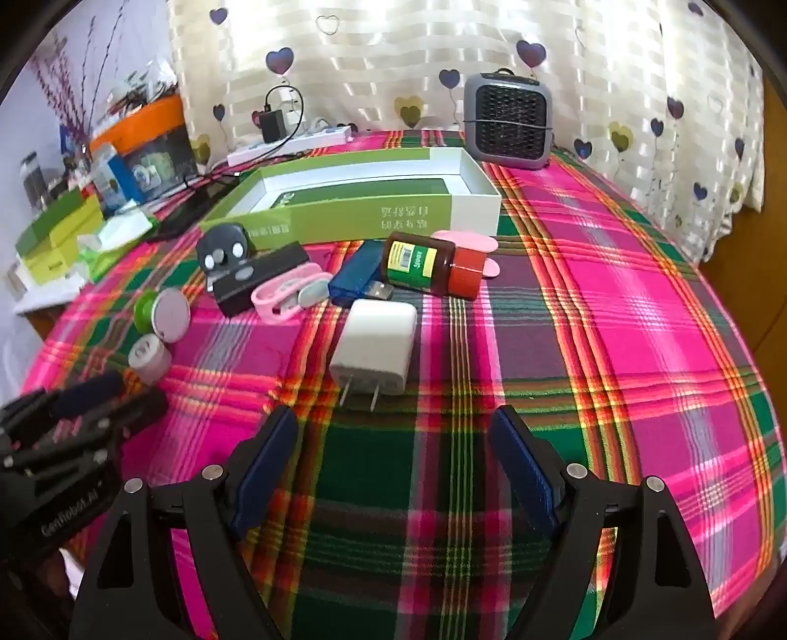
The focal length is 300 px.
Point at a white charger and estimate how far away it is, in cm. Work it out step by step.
Location: (375, 348)
Endpoints: (364, 393), (382, 300)
Size in the image = sqrt((382 - 364)^2 + (393 - 300)^2) = 95 px
Actual size: about 4.5 cm
Distance = focal length * actual size / size in the image = 300 * 4.5 / 95 = 14.2 cm
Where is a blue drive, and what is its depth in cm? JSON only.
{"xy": [355, 279], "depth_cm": 16.9}
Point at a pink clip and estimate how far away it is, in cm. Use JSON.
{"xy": [288, 294], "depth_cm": 16.2}
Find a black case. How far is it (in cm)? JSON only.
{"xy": [256, 276], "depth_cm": 16.9}
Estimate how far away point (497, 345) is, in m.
0.147
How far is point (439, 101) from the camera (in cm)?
47.9
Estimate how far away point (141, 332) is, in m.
0.153
